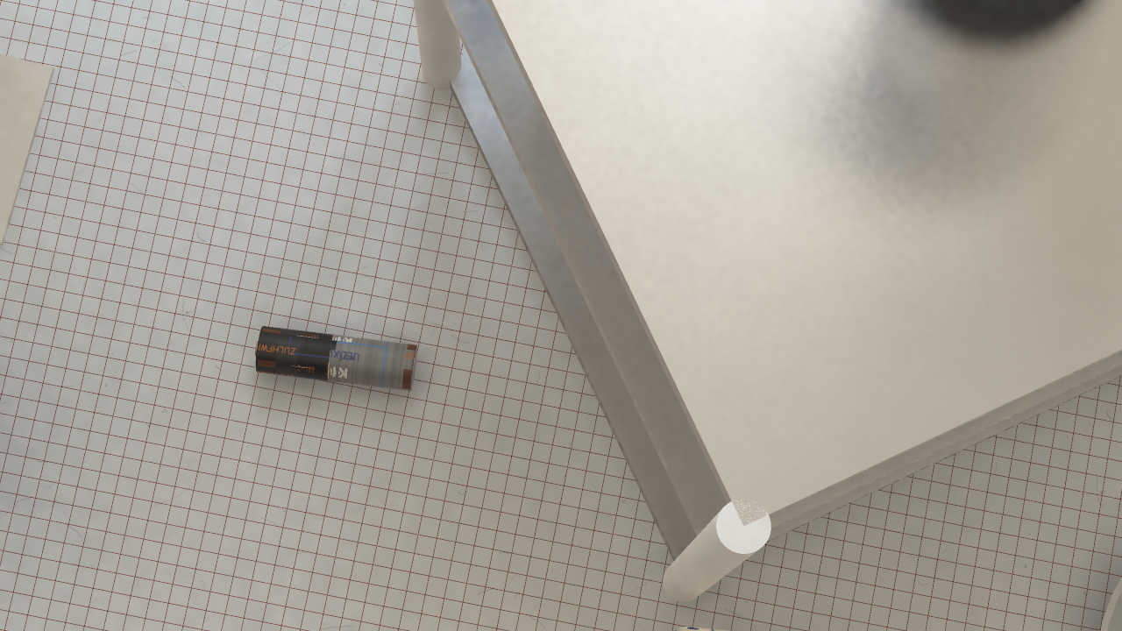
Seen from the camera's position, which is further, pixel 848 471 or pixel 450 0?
pixel 450 0

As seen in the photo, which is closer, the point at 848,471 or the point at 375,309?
the point at 848,471

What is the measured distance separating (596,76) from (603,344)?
27.0cm

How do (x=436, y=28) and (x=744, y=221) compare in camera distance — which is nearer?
(x=744, y=221)

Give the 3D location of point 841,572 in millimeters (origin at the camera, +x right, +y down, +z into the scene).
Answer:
(125, 115, 1084)

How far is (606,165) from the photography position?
0.83 metres

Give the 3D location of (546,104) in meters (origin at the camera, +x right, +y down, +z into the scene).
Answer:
(-0.005, -0.072, 0.831)

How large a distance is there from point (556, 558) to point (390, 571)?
0.243ft

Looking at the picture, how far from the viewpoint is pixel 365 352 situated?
1075 millimetres

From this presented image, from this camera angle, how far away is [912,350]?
0.82 m

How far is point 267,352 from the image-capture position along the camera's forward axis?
3.525 feet

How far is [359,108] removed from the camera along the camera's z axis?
1116 mm

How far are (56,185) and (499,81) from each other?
250mm

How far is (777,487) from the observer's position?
81.0cm

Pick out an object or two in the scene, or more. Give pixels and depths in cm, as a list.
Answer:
- battery (336, 358): 107.4 cm

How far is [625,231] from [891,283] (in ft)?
0.30

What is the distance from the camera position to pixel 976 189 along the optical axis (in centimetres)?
82.9

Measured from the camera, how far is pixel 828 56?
83.6 cm
